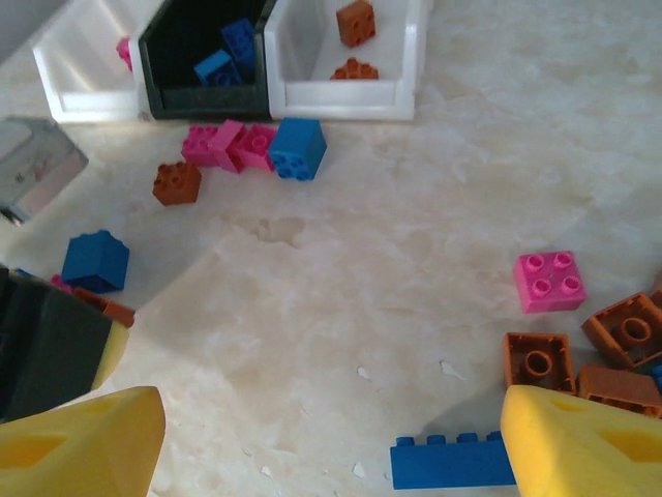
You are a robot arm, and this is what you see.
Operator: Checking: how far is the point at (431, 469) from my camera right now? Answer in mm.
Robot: It's about 196 mm away.
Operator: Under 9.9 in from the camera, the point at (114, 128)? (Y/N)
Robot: N
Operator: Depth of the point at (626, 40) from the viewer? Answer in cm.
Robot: About 34.4 cm from the camera.
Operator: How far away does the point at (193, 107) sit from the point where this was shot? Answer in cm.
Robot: It's 36.5 cm away.
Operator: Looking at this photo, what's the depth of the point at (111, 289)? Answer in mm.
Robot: The camera is 322 mm from the point at (111, 289).
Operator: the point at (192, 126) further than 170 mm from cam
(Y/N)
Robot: Y
